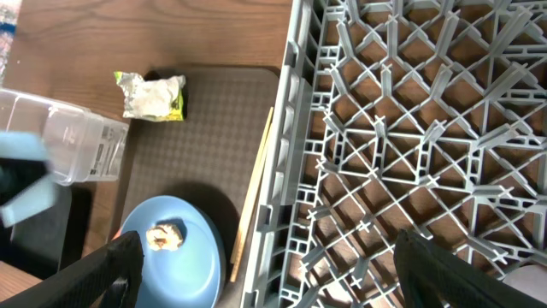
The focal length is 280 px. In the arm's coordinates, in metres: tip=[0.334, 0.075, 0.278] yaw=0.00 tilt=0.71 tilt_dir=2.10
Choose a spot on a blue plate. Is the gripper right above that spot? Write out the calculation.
Blue plate: at (183, 273)
Where the gripper would land: (359, 215)
Gap right in the image ≈ -0.276 m
Gap up in the image ≈ -0.100 m
Image right, in the arm's axes = (cos(yaw), sin(yaw)) = (cos(0.00), sin(0.00)) = (1.000, 0.000)
Image up, in the arm's axes = (-sin(yaw), cos(yaw)) = (0.000, 1.000)
Move = gap right × image right + gap up × image up = -0.276 × (1.000, 0.000) + (-0.100) × (0.000, 1.000) = (-0.276, -0.100) m
Goal = tip + move = (0.334, 0.075) + (-0.276, -0.100) = (0.058, -0.025) m
Length of the move = √((-0.276)² + (-0.100)²) = 0.294 m
Lined up (within 0.02 m)? 0.294 ≥ 0.02, so no
